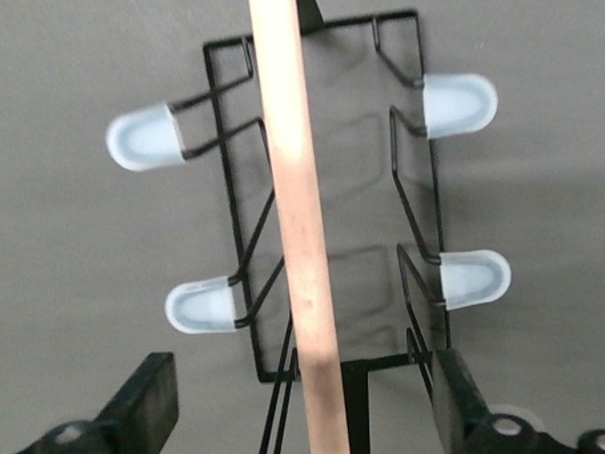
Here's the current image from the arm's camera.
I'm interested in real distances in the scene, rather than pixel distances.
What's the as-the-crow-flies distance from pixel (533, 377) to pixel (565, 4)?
~0.247 m
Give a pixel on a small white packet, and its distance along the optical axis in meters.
I don't see a small white packet.
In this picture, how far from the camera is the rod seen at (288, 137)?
That's 0.150 m.
